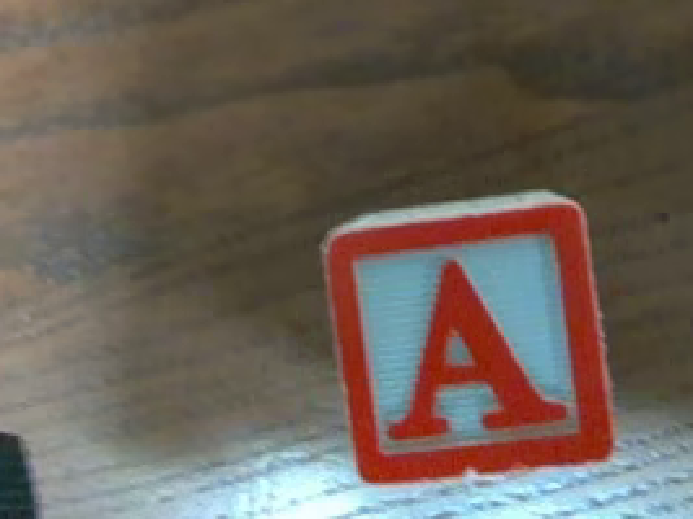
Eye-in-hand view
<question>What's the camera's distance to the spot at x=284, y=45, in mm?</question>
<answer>124 mm</answer>
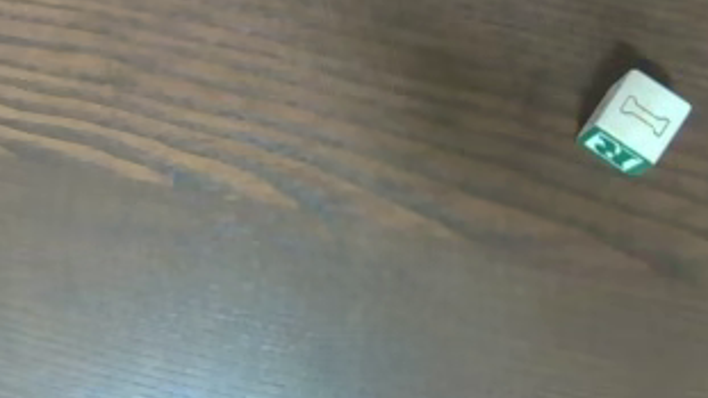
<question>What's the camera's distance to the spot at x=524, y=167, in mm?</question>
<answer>339 mm</answer>
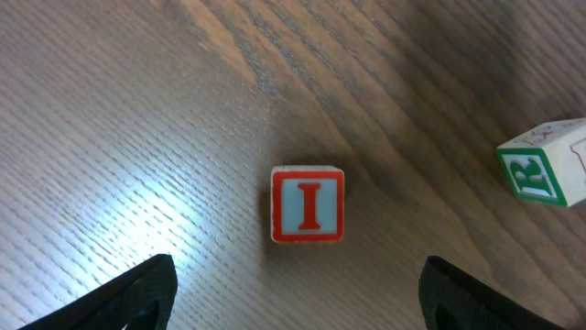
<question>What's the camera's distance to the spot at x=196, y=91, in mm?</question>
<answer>147 mm</answer>
